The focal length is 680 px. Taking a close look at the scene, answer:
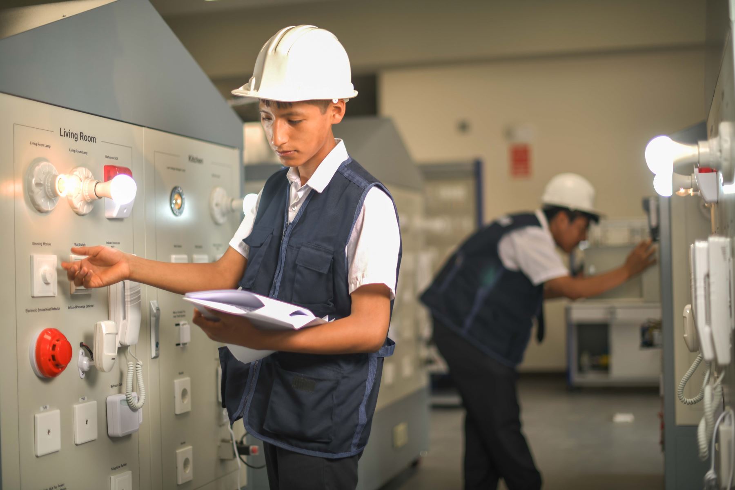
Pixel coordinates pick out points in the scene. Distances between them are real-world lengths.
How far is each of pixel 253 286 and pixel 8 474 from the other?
59cm

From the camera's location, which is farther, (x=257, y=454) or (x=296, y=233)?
(x=257, y=454)

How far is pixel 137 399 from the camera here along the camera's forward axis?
5.39 ft

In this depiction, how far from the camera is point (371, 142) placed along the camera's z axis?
312 cm

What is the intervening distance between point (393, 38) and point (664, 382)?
504 cm

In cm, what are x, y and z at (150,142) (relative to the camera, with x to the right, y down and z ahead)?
(-56, -27, 176)

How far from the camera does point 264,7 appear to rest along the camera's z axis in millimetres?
2545

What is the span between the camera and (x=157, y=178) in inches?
70.3

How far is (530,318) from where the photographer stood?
2.93 metres

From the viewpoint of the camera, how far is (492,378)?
286 cm

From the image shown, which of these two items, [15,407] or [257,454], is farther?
[257,454]

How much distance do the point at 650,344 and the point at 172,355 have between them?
207 centimetres

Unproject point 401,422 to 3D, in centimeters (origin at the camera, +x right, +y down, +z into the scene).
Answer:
(17, 90, 345)

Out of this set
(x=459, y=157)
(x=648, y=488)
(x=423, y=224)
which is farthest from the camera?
(x=459, y=157)

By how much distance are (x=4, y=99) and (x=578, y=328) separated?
5.78m

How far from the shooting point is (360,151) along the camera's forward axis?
9.84ft

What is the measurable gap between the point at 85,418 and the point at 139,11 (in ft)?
3.33

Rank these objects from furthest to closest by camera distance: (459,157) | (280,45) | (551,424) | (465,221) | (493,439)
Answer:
(459,157) > (465,221) > (551,424) > (493,439) > (280,45)

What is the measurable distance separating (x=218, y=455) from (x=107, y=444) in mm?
518

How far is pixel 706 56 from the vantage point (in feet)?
5.63

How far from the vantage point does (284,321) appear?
3.87ft

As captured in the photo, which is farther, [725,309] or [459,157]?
[459,157]

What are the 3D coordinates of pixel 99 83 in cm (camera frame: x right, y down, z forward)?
(-62, -37, 158)
